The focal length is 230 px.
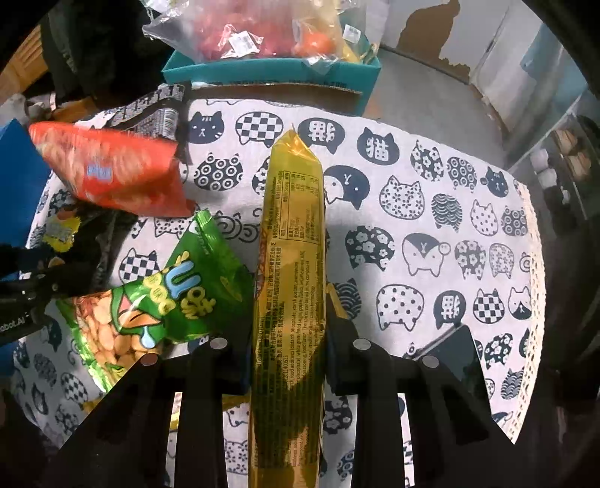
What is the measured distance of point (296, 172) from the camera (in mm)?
115

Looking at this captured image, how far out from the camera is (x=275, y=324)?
0.087 meters

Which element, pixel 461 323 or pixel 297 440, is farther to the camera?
pixel 461 323

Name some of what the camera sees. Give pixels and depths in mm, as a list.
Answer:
- long gold snack pack [290, 270]: 97 mm
- cat-print cloth [431, 233]: 171 mm
- green snack bag [164, 296]: 104 mm
- teal box [269, 71]: 273 mm

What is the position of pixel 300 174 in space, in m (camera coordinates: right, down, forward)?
(0.005, -0.035, 0.115)

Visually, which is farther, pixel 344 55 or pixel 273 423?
pixel 344 55

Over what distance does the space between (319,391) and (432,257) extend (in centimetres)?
14.5

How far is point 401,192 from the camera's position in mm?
175

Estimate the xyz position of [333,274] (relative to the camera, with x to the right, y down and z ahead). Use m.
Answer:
(0.031, 0.023, 0.164)

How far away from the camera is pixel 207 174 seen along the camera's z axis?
0.581 ft

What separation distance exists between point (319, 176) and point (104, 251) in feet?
0.605

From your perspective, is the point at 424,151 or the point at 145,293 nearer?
the point at 145,293

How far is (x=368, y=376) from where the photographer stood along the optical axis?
2.42 inches

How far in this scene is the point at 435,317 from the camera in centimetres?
15.2

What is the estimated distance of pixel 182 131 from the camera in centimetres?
16.7

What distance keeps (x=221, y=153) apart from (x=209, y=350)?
0.518 ft

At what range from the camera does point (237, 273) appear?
14.5 centimetres

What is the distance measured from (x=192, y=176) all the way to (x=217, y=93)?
0.229 m
